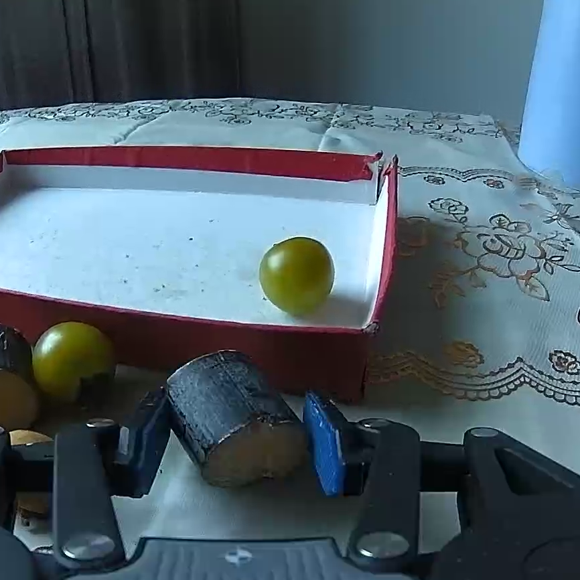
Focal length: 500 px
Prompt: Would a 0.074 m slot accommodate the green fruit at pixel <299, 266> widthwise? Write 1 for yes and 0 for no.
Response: 1

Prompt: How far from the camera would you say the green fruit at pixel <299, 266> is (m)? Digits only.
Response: 0.218

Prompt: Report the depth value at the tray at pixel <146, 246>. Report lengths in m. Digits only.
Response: 0.301

